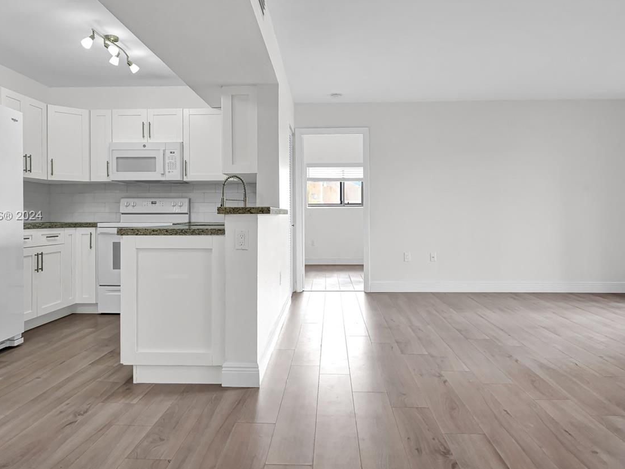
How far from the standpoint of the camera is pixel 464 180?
6.02 m

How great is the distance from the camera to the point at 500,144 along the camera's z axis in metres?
5.98

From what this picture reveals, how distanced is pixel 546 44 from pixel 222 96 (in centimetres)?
280

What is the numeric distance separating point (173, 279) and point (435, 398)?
163 centimetres

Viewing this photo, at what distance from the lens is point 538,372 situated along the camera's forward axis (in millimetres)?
2982

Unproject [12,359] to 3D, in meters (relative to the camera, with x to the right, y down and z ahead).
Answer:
(-2.08, 0.87, 3.32)

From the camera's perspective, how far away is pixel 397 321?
4.43m

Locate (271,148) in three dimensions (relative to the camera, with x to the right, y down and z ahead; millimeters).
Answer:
(-336, -712, 3876)

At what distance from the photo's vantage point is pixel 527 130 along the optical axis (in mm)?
5952

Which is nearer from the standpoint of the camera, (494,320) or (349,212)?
(494,320)

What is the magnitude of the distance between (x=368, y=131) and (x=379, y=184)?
0.70m

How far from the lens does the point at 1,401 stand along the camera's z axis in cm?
255

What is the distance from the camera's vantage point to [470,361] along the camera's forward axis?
3192 millimetres

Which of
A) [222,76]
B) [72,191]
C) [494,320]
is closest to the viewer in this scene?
[222,76]

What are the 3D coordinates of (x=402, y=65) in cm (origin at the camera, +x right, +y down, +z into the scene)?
(88, -165, 454)

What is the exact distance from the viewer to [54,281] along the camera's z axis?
449 cm

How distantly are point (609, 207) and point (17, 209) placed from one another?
254 inches

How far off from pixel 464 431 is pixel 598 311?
138 inches

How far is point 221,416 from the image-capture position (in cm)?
235

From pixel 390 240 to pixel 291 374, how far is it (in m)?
3.42

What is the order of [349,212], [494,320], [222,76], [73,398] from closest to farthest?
[73,398], [222,76], [494,320], [349,212]

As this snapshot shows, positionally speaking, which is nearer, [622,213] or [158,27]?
[158,27]

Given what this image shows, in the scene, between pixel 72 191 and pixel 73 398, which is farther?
pixel 72 191
